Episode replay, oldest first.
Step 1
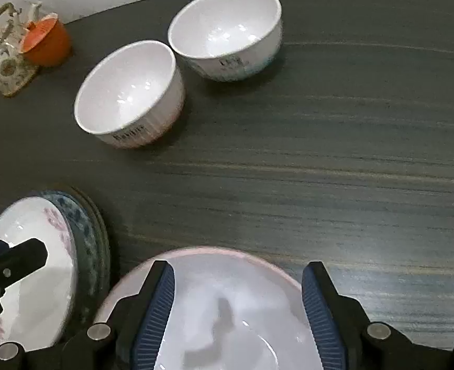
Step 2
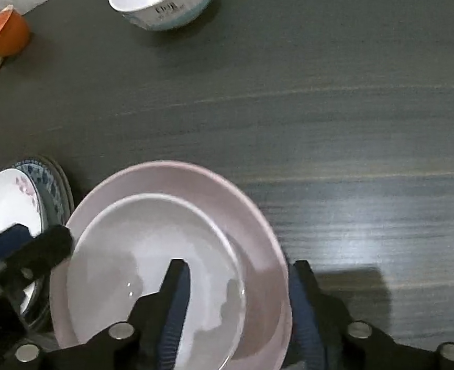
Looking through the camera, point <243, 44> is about 27.2 cm away.
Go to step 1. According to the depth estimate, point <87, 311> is 22.5 cm from the camera.
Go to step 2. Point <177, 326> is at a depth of 9.0 cm.
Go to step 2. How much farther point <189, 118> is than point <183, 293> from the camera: 16.2 cm.
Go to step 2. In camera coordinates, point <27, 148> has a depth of 33.4 cm.
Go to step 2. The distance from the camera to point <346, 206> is 20.3 cm.
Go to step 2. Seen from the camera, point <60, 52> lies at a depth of 37.3 cm.
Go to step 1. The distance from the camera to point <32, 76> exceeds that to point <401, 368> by 40.1 cm.
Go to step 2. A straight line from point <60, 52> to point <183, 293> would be 40.7 cm long.
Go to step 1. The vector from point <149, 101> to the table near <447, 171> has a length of 28.9 cm.
